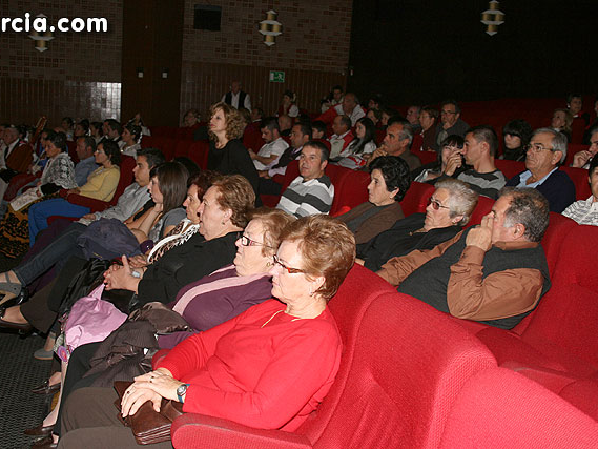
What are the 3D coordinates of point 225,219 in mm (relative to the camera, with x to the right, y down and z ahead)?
(-334, -24, 2542)

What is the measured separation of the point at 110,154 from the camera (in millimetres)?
5151

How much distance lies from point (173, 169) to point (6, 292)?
1320mm

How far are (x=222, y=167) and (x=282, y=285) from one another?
2609mm

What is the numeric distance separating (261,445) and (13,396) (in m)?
1.90

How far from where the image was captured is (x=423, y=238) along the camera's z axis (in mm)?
2681

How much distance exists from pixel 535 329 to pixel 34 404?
2280 millimetres

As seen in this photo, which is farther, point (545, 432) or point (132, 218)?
point (132, 218)

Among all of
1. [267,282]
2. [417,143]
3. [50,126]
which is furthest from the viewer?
[50,126]

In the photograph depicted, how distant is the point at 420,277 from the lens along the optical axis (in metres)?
2.32

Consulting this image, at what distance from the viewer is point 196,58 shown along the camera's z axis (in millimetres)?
11216

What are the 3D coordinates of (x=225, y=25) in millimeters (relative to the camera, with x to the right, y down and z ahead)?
(-1476, -3982, 11221)

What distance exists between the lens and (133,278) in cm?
262

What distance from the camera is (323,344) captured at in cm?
149

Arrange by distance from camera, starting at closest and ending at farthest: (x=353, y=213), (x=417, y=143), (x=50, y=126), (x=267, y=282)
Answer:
(x=267, y=282)
(x=353, y=213)
(x=417, y=143)
(x=50, y=126)

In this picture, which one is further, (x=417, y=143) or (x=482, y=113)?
(x=482, y=113)

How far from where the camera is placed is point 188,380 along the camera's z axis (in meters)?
1.73

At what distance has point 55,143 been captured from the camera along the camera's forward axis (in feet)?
18.9

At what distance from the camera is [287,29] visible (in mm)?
11419

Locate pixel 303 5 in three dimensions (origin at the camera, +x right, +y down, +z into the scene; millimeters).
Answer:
(84, -4422, 11356)

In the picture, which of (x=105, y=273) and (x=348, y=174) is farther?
(x=348, y=174)

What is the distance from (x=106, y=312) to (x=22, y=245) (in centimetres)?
310

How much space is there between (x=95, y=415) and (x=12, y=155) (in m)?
6.54
